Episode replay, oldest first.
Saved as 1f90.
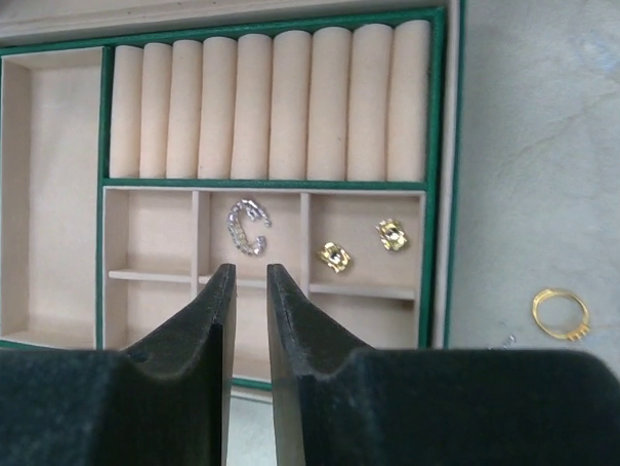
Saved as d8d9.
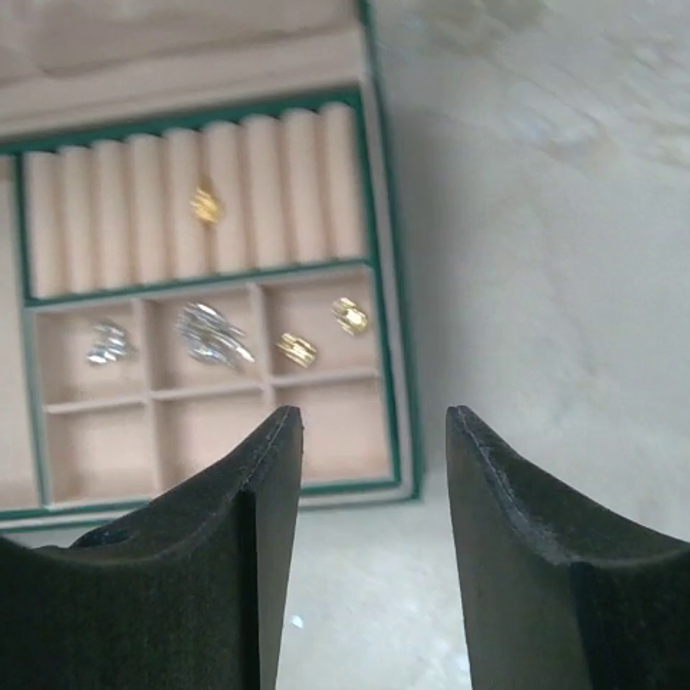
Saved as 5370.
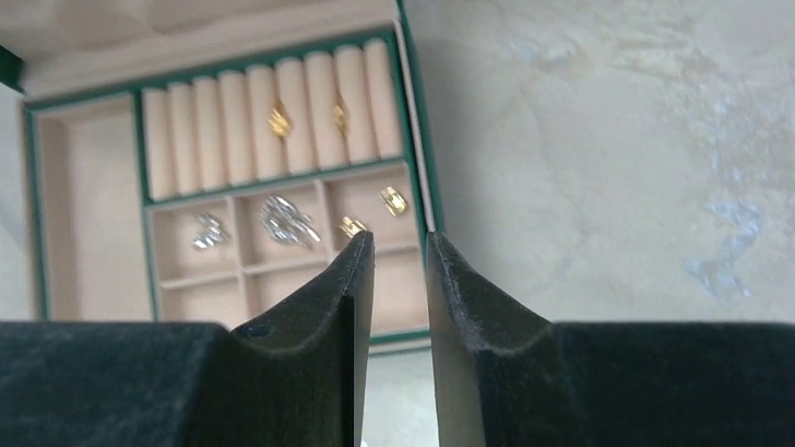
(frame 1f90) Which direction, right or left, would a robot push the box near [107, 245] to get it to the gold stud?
right
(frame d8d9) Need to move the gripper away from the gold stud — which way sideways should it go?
right
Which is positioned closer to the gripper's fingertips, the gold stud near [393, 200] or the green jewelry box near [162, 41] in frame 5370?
the gold stud
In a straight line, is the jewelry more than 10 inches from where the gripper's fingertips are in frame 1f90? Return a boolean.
false
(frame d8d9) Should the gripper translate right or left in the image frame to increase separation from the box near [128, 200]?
right
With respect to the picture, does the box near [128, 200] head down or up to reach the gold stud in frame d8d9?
down
